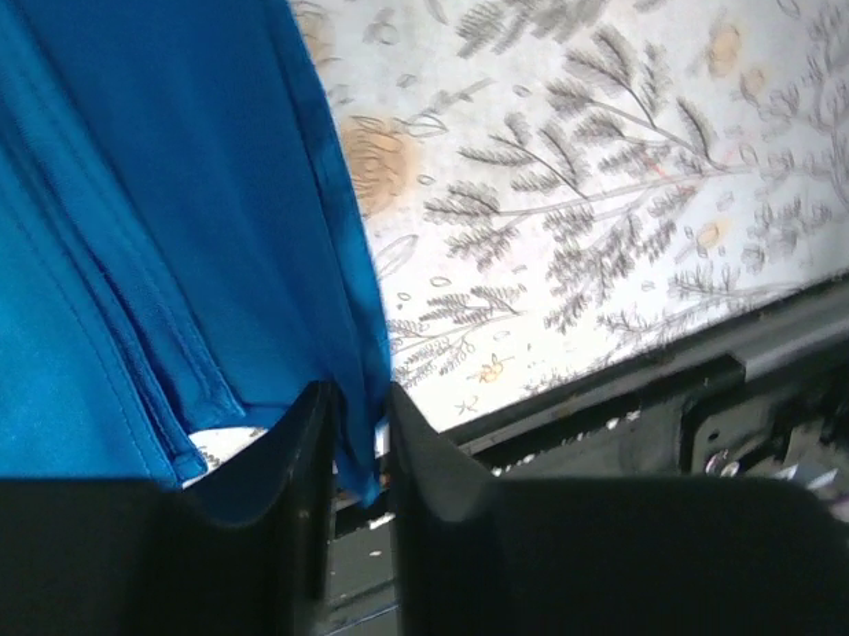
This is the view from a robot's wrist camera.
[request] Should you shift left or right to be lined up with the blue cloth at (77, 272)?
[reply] Left
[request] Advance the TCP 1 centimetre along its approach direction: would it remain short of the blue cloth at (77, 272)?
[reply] Yes
